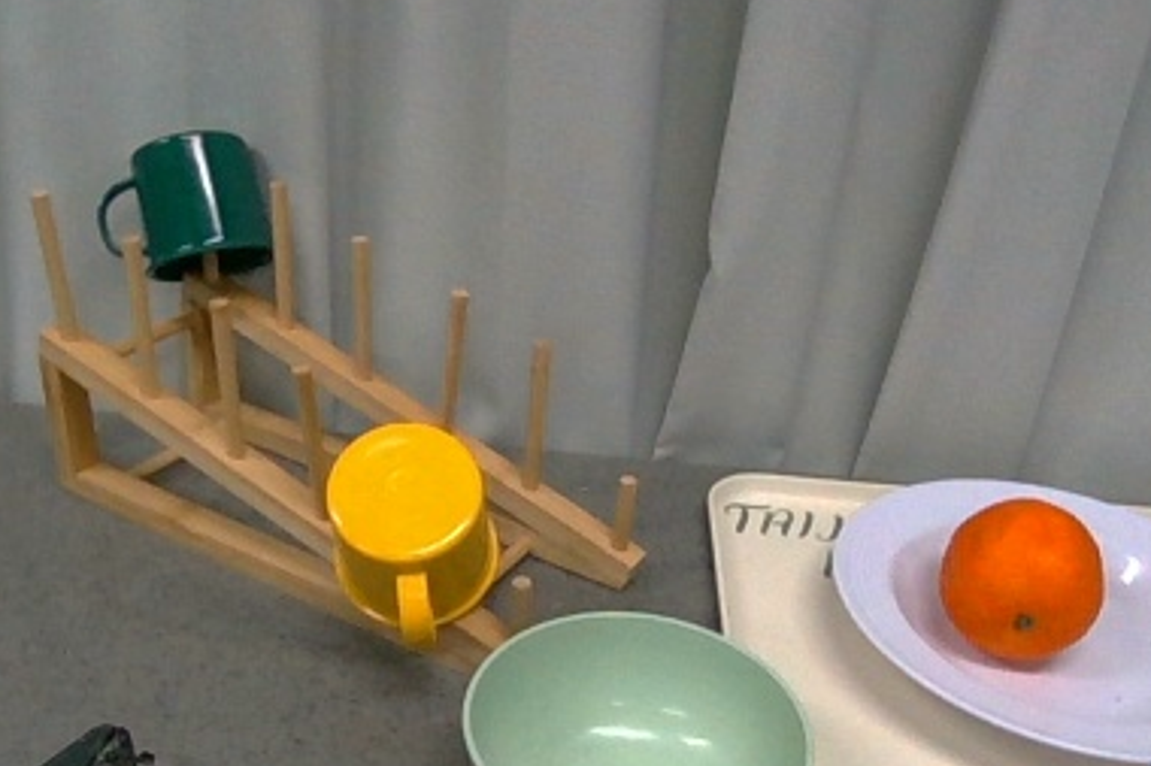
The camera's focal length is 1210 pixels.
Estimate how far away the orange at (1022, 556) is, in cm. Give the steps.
Real size ~ 7.8 cm
Edge pixels: (1022, 498), (1022, 661)
Size in the image = 661 - 498 = 163 px
Depth = focal length * real size / size in the image = 1210 * 7.8 / 163 = 57.9 cm
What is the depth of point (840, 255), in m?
0.69
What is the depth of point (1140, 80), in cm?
62.6
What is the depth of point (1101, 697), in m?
0.59
